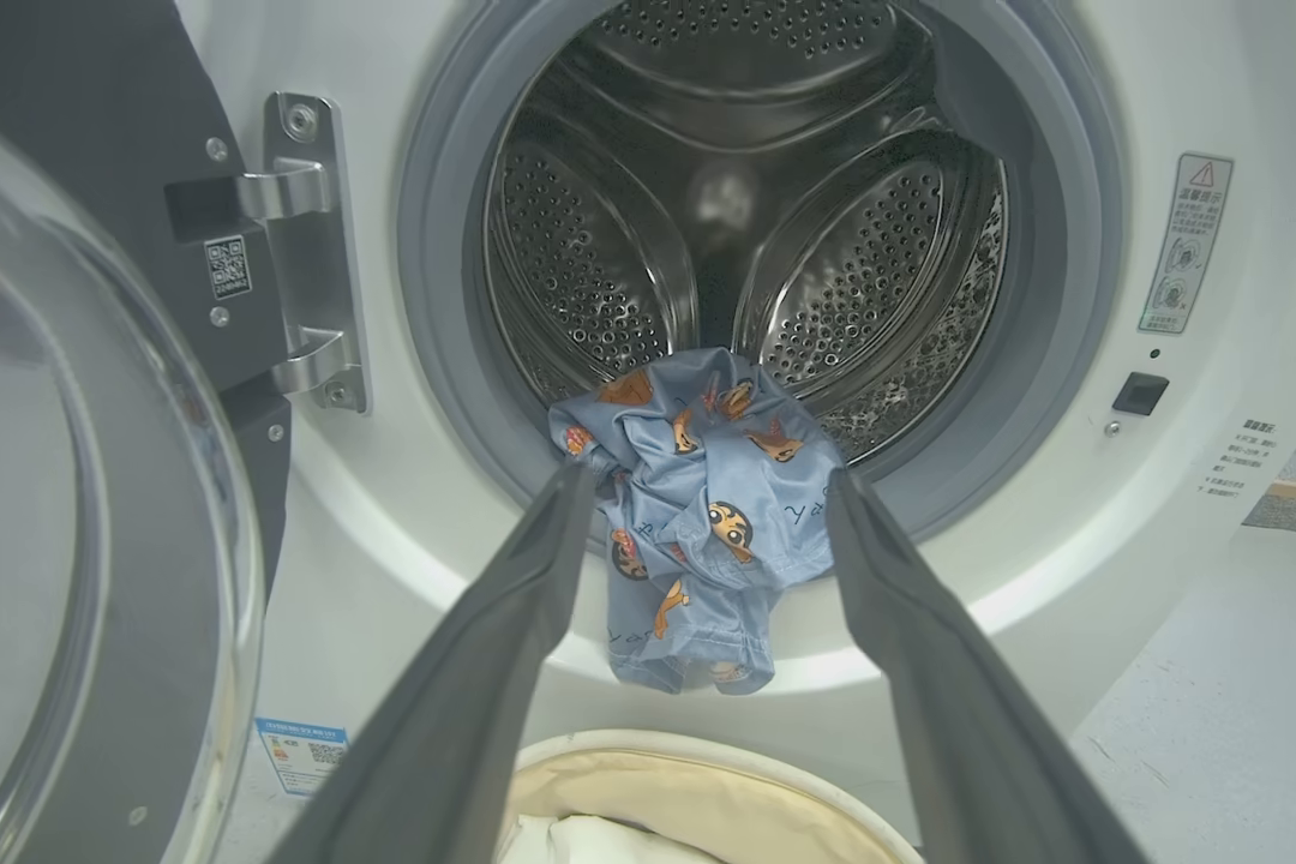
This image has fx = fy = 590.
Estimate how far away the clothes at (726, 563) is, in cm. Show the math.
Real size ≈ 21.3 cm
Edge pixels: (671, 356), (760, 688)
Size in the image = √((760 − 671)² + (688 − 356)²) = 344 px
Distance = focal length × real size ÷ size in the image = 590 × 21.3 ÷ 344 = 36.5 cm
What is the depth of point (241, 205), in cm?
21.0
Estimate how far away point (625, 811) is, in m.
0.41
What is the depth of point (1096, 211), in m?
0.26
